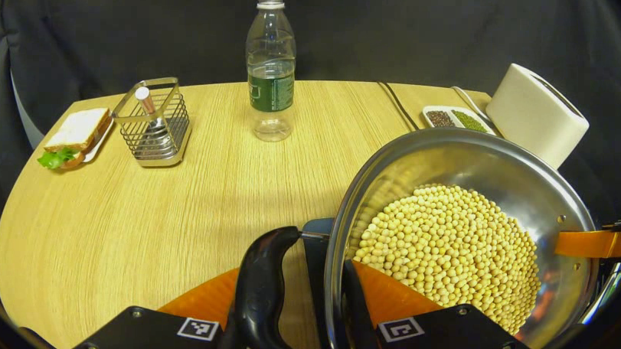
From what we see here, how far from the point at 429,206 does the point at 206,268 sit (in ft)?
0.76

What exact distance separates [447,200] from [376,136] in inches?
7.85

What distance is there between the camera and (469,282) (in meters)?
0.15

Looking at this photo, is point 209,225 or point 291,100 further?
point 291,100

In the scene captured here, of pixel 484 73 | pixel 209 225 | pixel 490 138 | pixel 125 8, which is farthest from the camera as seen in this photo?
pixel 484 73

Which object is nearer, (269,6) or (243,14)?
(269,6)

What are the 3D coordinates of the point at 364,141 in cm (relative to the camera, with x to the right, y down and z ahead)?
(8.5, -5.7, 37.1)

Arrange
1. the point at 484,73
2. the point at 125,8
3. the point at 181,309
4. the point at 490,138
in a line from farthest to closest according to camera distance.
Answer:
the point at 484,73
the point at 125,8
the point at 490,138
the point at 181,309

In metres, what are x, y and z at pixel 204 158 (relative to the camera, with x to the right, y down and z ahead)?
(-0.152, -0.023, 0.326)

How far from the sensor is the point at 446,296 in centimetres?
14.9

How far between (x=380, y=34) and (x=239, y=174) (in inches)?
18.86

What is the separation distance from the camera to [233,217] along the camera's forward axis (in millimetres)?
267

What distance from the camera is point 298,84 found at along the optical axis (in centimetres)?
48.2

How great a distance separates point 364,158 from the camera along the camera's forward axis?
0.35m

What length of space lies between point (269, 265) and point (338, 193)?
195mm

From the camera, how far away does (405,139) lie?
0.17 metres

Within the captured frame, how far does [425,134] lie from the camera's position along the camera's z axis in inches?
7.08

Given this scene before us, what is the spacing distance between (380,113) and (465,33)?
16.69 inches

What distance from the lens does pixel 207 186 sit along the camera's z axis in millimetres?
293

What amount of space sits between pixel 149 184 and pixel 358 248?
28.1 cm

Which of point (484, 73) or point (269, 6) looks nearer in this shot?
point (269, 6)

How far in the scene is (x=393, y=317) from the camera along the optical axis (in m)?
0.08

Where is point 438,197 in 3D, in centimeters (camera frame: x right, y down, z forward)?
(12.5, 2.8, 21.5)
